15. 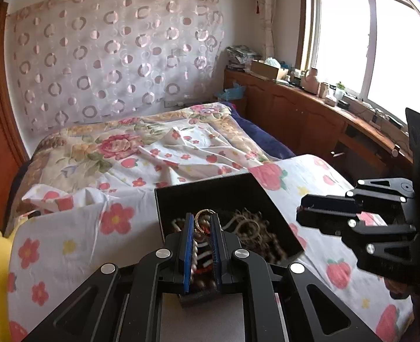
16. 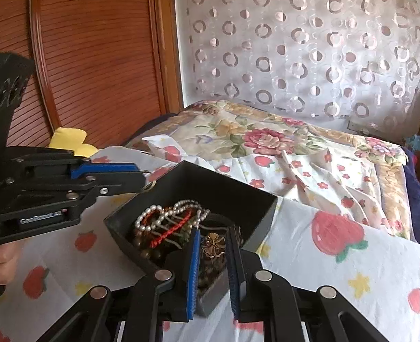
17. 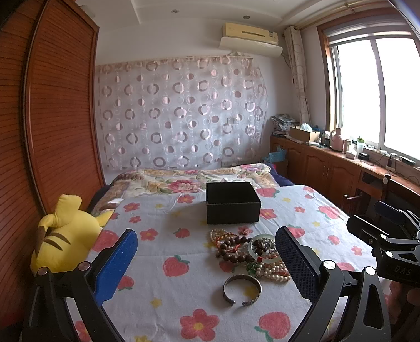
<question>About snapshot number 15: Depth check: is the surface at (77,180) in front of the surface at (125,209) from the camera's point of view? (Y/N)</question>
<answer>N.</answer>
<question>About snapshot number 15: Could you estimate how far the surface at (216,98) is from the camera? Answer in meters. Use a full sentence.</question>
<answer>The camera's distance to the surface at (216,98) comes out to 1.862 m.</answer>
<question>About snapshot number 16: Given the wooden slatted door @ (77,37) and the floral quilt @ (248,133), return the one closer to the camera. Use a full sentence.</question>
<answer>For the wooden slatted door @ (77,37) versus the floral quilt @ (248,133), closer to the camera is the wooden slatted door.</answer>
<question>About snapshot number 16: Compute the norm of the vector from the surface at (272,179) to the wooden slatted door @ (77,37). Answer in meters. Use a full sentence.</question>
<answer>distance from the surface at (272,179) to the wooden slatted door @ (77,37) is roughly 1.011 m</answer>
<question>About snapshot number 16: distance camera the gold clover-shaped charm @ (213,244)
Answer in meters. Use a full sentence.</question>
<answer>From the look of it, the gold clover-shaped charm @ (213,244) is 0.193 m from the camera.</answer>
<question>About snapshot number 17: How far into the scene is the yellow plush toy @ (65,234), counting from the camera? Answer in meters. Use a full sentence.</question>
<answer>Seen from the camera, the yellow plush toy @ (65,234) lies at a depth of 0.430 m.</answer>
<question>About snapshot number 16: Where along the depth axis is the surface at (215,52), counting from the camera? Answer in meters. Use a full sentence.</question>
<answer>Seen from the camera, the surface at (215,52) lies at a depth of 1.844 m.</answer>
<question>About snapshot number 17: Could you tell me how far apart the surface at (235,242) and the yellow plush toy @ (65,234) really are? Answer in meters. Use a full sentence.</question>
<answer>The yellow plush toy @ (65,234) lies at a distance from the surface at (235,242) of about 0.602 m.</answer>
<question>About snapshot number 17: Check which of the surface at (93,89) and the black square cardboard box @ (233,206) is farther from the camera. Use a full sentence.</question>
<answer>Out of the surface at (93,89) and the black square cardboard box @ (233,206), the one further from the camera is the surface at (93,89).</answer>
